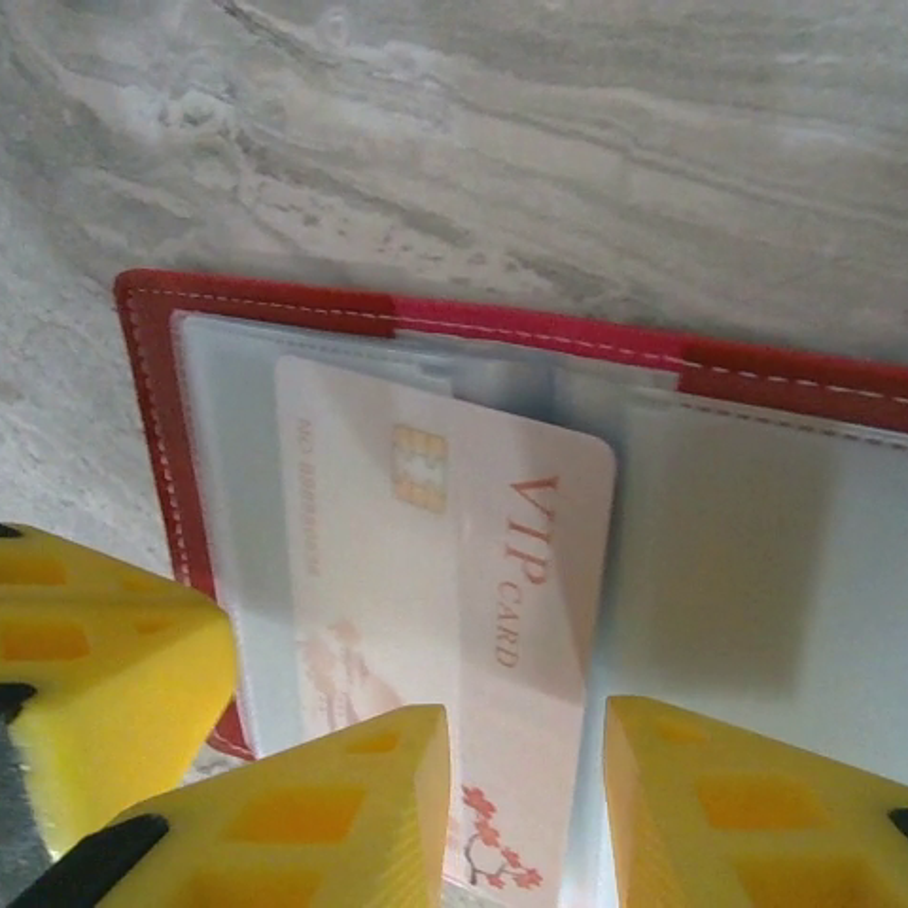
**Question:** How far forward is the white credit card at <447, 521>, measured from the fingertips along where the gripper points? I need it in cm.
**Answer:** 2.0 cm forward.

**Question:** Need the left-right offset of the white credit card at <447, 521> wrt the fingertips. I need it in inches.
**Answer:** 0.4 in left, roughly.

